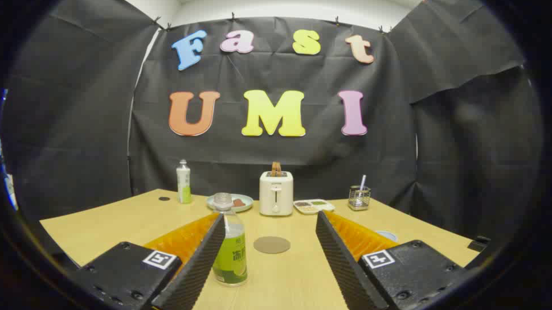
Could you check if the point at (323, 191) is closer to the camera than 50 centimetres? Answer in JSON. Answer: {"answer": false}
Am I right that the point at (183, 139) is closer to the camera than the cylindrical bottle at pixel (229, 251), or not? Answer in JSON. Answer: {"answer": false}
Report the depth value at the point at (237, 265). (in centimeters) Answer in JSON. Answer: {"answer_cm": 21.8}
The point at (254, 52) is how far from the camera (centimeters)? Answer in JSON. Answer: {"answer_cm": 95.8}
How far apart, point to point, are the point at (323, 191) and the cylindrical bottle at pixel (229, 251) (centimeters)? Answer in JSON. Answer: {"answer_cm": 80.6}
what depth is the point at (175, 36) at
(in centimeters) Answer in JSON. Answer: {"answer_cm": 91.6}
